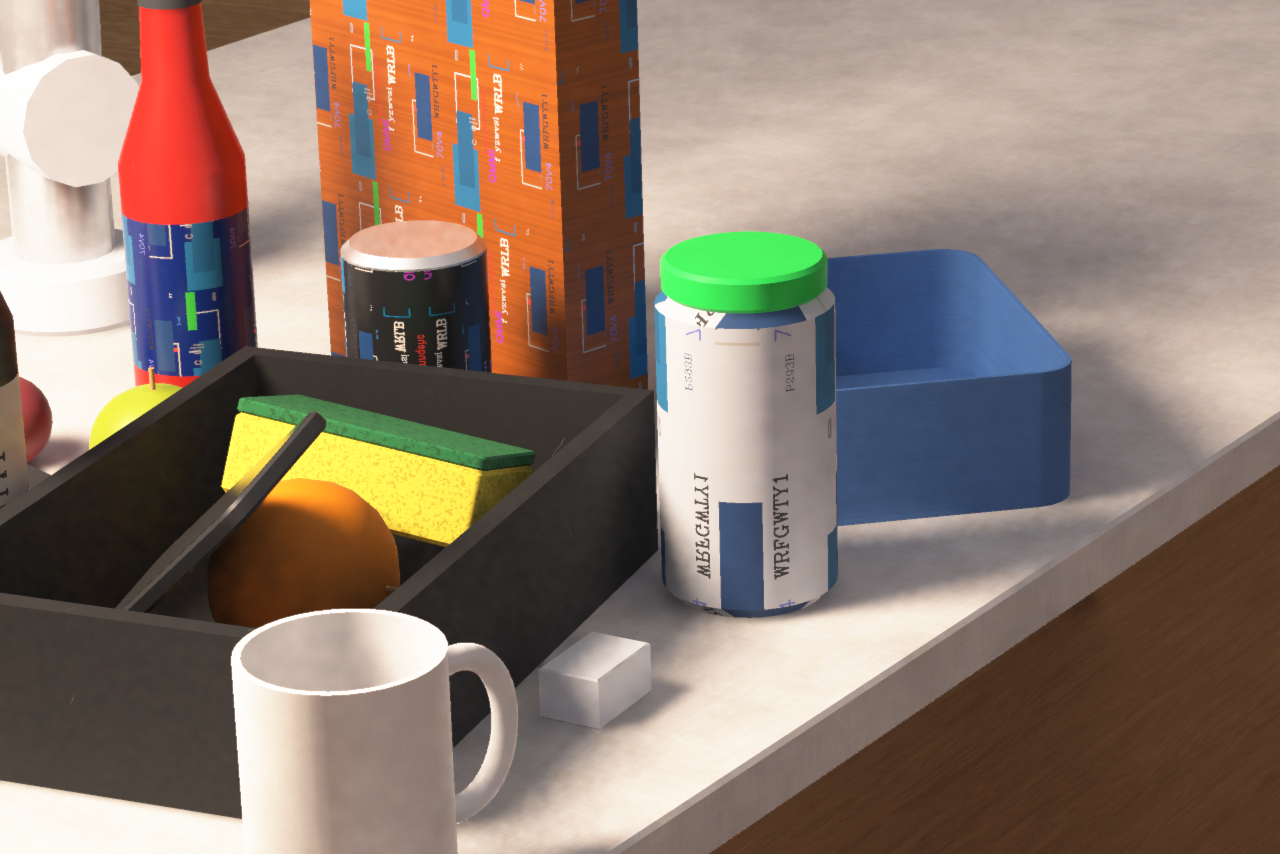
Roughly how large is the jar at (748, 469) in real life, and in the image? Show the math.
True span ≈ 16.3 cm
Edge pixels: (742, 232), (753, 617)
Span in the image = √((753 − 742)² + (617 − 232)²) = 385 px
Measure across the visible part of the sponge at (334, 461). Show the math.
True span ≈ 11.5 cm
Edge pixels: (232, 437), (499, 501)
Span in the image = √((499 − 232)² + (501 − 437)²) = 275 px
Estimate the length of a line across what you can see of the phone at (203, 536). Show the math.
True span ≈ 11.1 cm
Edge pixels: (128, 610), (325, 420)
Span in the image = √((325 − 128)² + (610 − 420)²) = 274 px
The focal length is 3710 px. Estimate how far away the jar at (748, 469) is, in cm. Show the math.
Depth = focal length × true span / span in the image = 3710 × 16.3 / 385 = 157.1 cm
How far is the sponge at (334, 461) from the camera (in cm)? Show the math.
Depth = focal length × true span / span in the image = 3710 × 11.5 / 275 = 155.1 cm
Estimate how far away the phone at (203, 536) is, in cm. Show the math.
Depth = focal length × true span / span in the image = 3710 × 11.1 / 274 = 150.3 cm
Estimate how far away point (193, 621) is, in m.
1.39
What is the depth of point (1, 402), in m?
1.52
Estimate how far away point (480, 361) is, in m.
1.68
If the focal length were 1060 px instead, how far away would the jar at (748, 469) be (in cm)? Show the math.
Depth = focal length × true span / span in the image = 1060 × 16.3 / 385 = 44.9 cm
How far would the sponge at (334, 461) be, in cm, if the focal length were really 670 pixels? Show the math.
Depth = focal length × true span / span in the image = 670 × 11.5 / 275 = 28.0 cm
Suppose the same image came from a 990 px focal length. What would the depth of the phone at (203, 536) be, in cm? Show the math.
Depth = focal length × true span / span in the image = 990 × 11.1 / 274 = 40.1 cm
